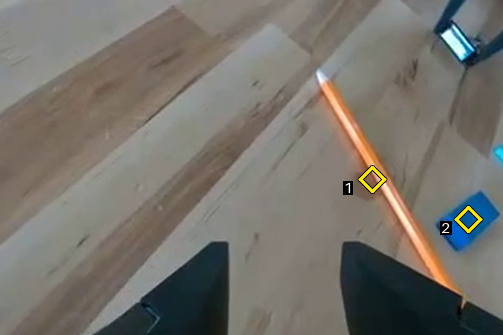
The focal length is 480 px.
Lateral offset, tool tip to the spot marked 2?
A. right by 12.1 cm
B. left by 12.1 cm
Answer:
A. right by 12.1 cm
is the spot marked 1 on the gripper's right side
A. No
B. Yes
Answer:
B. Yes
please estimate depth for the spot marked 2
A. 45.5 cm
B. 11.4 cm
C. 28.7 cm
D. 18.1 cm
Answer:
C. 28.7 cm
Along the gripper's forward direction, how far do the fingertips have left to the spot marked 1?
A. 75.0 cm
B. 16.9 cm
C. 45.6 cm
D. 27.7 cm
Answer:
B. 16.9 cm
